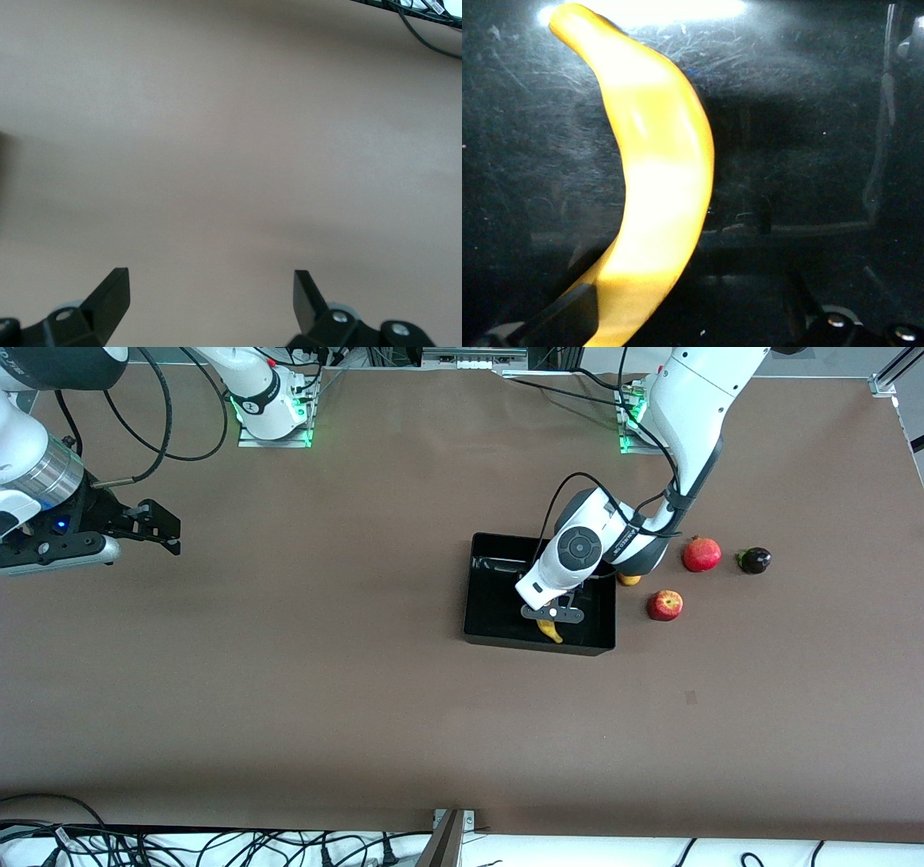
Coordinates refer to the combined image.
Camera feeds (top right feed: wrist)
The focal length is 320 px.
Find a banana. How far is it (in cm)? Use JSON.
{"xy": [655, 194], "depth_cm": 13.1}
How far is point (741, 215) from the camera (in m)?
0.17
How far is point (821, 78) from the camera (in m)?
0.15
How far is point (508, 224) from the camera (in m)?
0.16
